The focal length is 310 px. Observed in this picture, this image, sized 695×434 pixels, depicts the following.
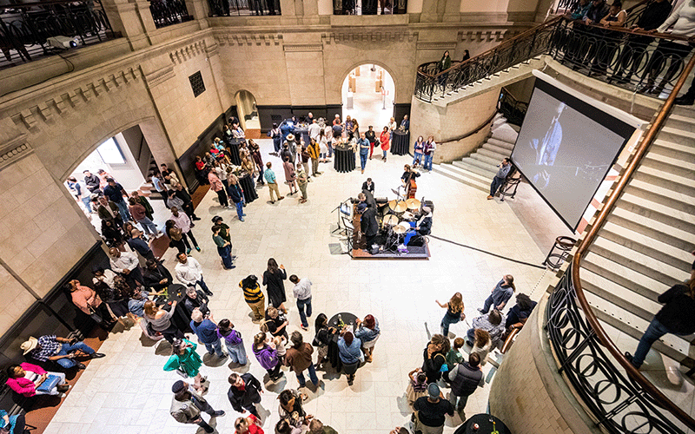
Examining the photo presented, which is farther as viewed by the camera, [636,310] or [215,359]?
[215,359]

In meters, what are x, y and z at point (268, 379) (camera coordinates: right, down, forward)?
(-1.50, 3.10, 5.87)

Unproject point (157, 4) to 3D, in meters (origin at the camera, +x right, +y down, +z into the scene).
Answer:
(-6.08, -6.80, 9.86)

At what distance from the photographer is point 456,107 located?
11781 millimetres

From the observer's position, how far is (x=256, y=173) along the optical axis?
474 inches

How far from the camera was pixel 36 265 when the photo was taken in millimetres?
5969

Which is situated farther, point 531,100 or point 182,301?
point 531,100

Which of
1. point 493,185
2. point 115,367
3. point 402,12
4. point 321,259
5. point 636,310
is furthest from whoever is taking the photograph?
point 402,12

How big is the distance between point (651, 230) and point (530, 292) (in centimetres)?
295

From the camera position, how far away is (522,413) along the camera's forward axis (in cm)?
414

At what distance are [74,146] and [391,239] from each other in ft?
26.0

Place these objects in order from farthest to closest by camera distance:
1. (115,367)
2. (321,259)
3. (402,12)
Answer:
(402,12)
(321,259)
(115,367)

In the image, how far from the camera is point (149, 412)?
5465 millimetres

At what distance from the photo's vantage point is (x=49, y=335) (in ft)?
20.3

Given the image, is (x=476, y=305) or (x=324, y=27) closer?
(x=476, y=305)

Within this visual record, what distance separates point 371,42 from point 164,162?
974 centimetres

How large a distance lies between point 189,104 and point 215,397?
10.3 metres

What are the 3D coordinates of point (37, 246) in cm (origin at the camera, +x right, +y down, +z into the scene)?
(-606, 59, 602)

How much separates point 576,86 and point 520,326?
6.13 meters

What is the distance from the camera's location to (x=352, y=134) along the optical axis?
1291 centimetres

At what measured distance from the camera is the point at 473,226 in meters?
9.60

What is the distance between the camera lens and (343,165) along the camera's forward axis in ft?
40.4

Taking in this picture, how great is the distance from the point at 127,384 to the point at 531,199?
1235cm
